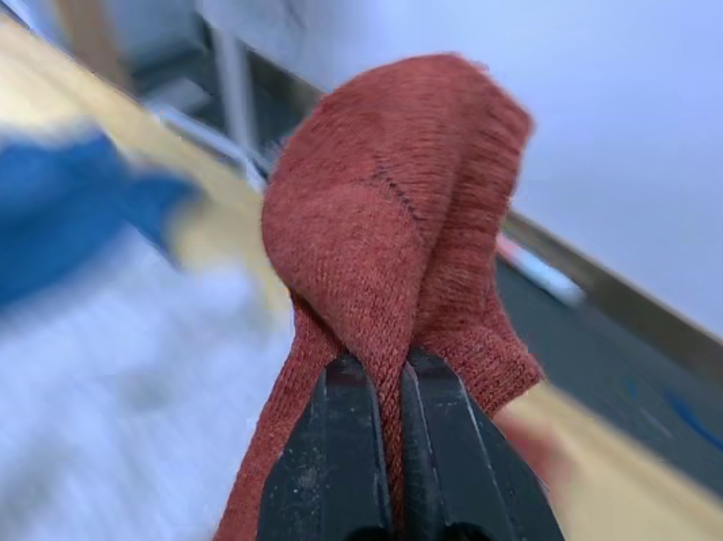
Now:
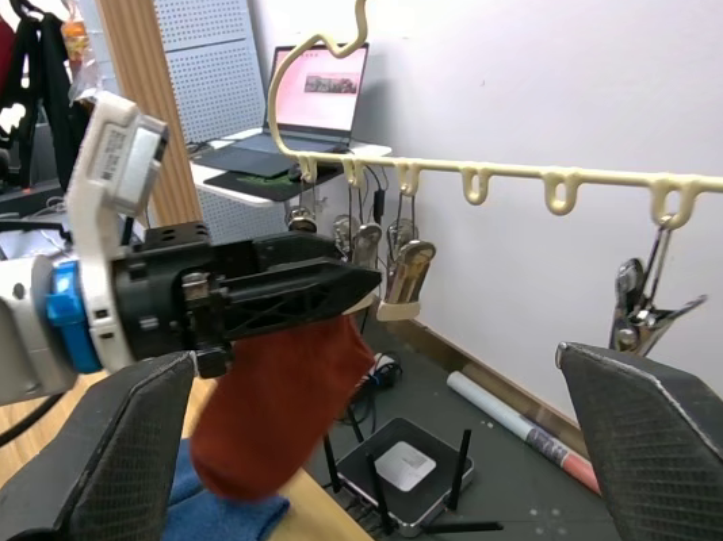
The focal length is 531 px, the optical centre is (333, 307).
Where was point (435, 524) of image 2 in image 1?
hidden
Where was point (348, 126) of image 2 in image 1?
out of view
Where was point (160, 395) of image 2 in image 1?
on the gripper
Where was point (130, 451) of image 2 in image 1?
on the gripper
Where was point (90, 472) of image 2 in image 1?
on the gripper
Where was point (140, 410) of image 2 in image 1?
on the gripper
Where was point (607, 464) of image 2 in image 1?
on the gripper
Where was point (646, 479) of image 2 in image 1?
on the gripper
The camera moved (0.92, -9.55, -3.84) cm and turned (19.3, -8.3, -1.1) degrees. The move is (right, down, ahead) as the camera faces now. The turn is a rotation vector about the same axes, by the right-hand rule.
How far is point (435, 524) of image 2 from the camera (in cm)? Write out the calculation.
Same point in image 1: hidden, so can't triangulate
Depth: about 103.1 cm
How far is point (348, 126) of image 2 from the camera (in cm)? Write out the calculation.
Same point in image 1: out of view, so can't triangulate
Depth: about 122.5 cm
